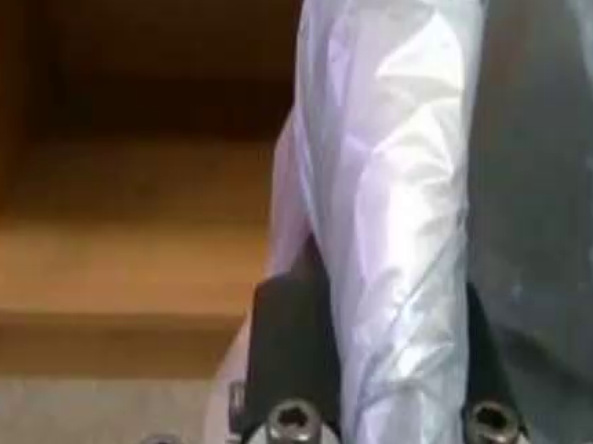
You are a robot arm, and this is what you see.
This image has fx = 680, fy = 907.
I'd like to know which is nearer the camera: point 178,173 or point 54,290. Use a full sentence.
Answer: In the comparison between point 178,173 and point 54,290, the closer to the camera is point 54,290.
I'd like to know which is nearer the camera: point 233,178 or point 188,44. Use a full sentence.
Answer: In the comparison between point 233,178 and point 188,44, the closer to the camera is point 233,178.
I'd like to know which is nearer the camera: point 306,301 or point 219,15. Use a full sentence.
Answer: In the comparison between point 306,301 and point 219,15, the closer to the camera is point 306,301.
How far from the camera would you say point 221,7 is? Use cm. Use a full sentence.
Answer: Point 221,7 has a depth from the camera of 72.3 cm.
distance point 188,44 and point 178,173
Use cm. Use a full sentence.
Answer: The segment joining point 188,44 and point 178,173 has a length of 14.9 cm.
